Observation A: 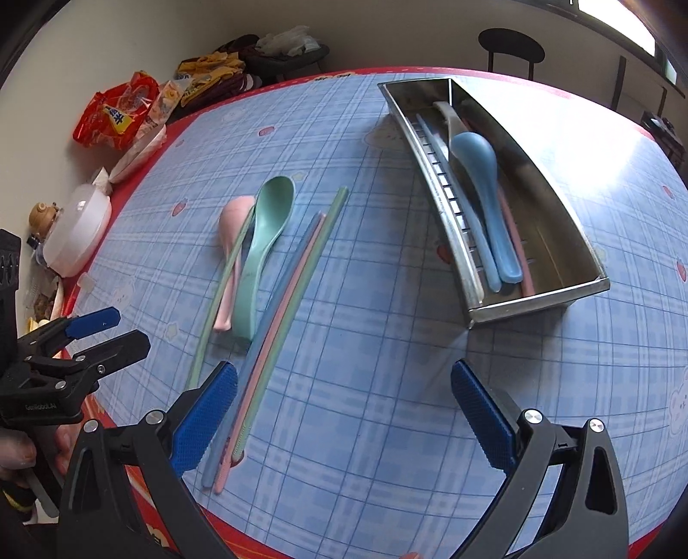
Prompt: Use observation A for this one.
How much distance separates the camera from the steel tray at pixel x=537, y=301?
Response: It's about 10.2 centimetres away.

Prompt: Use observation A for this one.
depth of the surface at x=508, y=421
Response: Estimated at 6.3 centimetres.

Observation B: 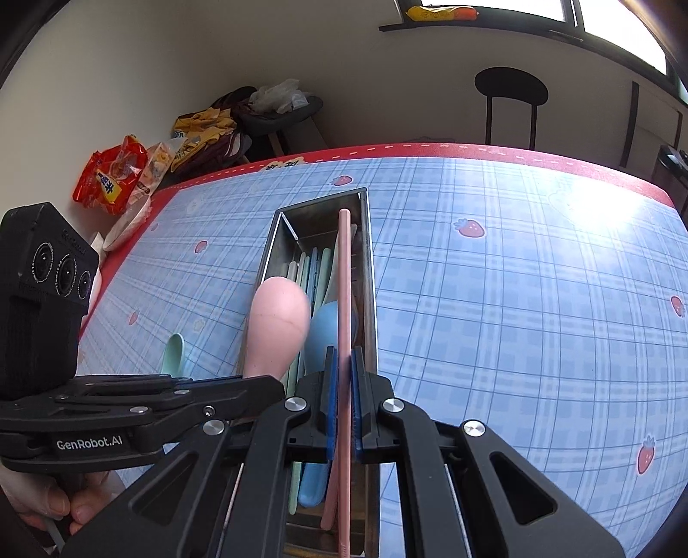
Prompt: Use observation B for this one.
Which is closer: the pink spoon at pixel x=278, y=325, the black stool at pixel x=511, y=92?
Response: Should be the pink spoon.

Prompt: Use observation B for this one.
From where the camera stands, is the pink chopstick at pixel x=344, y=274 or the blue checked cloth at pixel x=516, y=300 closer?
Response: The pink chopstick.

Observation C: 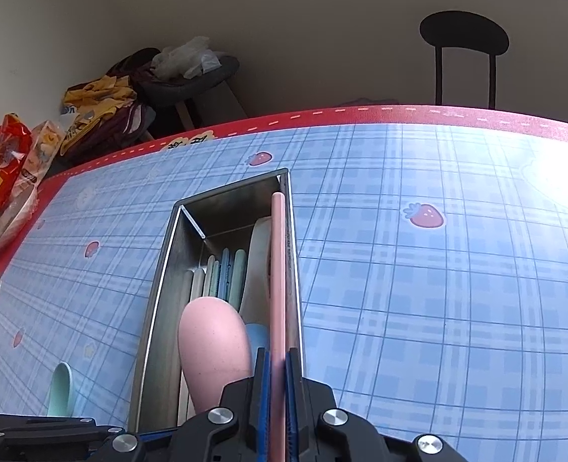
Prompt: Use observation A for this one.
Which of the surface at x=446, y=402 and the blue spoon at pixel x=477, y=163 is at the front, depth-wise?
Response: That would be the surface at x=446, y=402.

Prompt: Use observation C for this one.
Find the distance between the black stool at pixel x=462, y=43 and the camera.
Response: Its depth is about 60.8 centimetres.

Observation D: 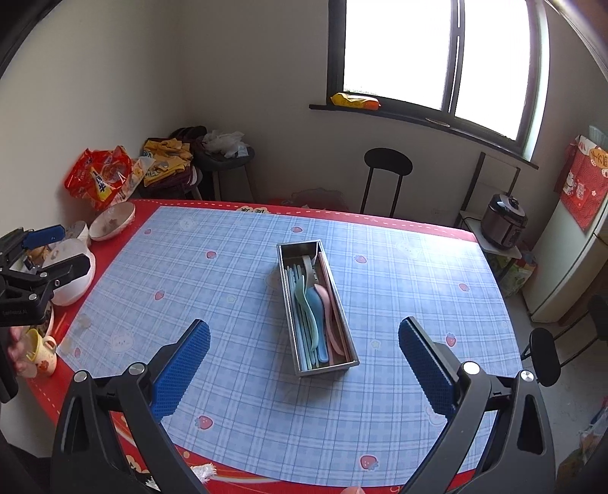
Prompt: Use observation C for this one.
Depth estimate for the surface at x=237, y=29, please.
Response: Close to 90.8 centimetres.

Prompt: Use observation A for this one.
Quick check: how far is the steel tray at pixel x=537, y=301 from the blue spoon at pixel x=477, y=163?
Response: It comes to 12.1 centimetres.

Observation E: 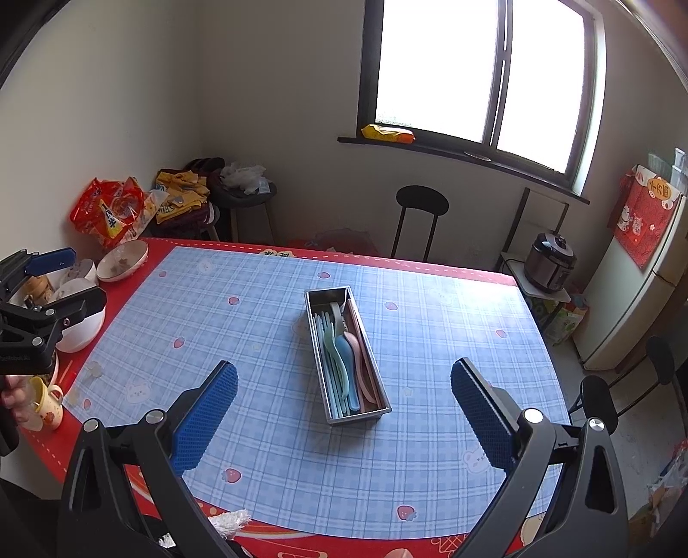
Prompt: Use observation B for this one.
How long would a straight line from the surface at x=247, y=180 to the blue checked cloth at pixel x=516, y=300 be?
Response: About 44.9 centimetres, straight-line.

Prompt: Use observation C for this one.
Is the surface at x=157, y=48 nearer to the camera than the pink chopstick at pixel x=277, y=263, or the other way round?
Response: Should be the pink chopstick at pixel x=277, y=263.

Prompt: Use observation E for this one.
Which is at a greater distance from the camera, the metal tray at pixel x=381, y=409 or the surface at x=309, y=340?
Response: The farther one is the surface at x=309, y=340.

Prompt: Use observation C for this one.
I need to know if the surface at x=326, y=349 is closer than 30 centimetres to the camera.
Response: yes

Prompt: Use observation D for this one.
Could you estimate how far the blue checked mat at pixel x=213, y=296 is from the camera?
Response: It's about 44.6 centimetres away.

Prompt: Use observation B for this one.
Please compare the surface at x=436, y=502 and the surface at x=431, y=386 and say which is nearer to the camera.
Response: I'd say the surface at x=436, y=502.

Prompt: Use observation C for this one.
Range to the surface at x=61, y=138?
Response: Roughly 70.1 centimetres.

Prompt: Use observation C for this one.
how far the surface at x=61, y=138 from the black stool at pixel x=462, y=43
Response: Around 112.9 centimetres.

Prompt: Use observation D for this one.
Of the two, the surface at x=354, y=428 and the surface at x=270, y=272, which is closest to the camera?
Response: The nearer one is the surface at x=354, y=428.

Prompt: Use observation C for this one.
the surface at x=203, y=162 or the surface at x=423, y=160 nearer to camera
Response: The surface at x=423, y=160 is closer.

